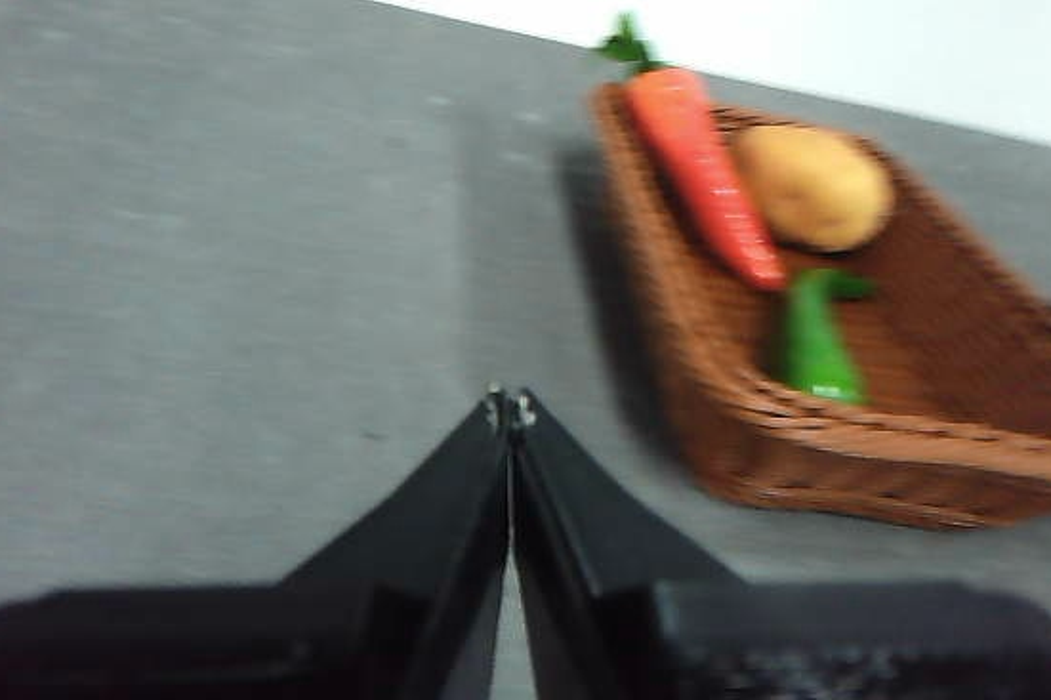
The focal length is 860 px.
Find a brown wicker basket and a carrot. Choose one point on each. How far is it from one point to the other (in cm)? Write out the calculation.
Brown wicker basket: pixel (981, 432), depth ≈ 27.9 cm
Carrot: pixel (668, 98), depth ≈ 46.5 cm
Gap in the image plane ≈ 15.3 cm
Depth gap = 46.5 − 27.9 = 18.6 cm
Distance = √(gap in the image plane² + depth gap²) = √(15.3² + 18.6²) = 24.1 cm
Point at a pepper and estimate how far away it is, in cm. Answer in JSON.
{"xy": [815, 365], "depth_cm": 33.6}
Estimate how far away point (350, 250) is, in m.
0.39
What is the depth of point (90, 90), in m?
0.46
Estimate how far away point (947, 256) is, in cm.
43.7
